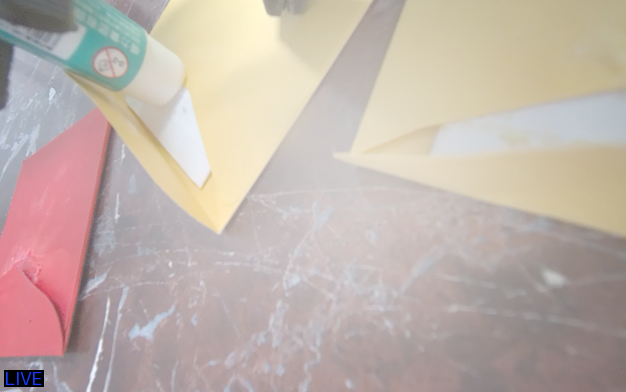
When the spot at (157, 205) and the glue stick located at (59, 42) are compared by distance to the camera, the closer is the glue stick located at (59, 42).
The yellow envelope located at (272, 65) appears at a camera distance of 91 mm.
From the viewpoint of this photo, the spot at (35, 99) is 219 mm away.
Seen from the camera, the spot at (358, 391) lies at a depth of 61 mm.
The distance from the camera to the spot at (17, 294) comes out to 126 mm.
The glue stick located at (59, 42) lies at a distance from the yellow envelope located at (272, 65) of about 58 mm.
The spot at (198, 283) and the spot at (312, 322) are 38 mm apart.
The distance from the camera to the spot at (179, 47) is 118 mm.
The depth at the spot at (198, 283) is 87 mm.
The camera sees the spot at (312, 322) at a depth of 68 mm.
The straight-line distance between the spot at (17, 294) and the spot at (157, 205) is 86 mm.
